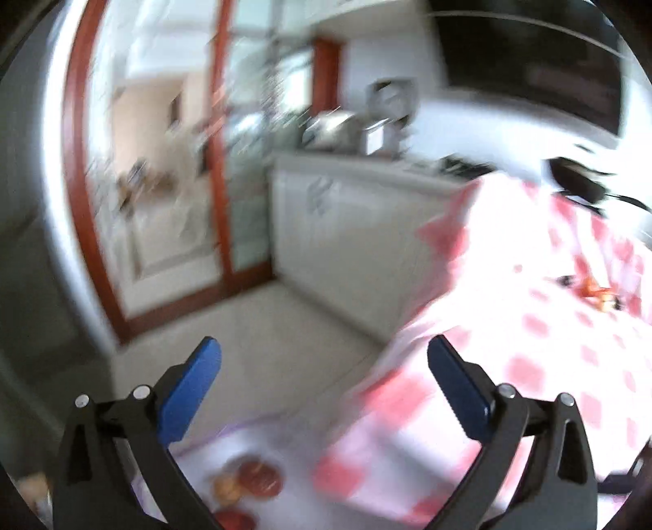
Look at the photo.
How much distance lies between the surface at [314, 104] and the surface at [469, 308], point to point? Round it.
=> 1.55m
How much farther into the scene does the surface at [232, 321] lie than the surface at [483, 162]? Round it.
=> 0.34m
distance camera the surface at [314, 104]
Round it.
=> 1.35m
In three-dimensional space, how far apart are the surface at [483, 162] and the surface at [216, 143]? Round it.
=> 1.34m
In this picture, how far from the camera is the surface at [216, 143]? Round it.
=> 1.12m
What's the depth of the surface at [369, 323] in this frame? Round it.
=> 1.11m
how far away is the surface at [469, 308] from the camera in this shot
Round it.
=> 0.28m
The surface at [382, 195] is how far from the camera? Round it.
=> 0.83m
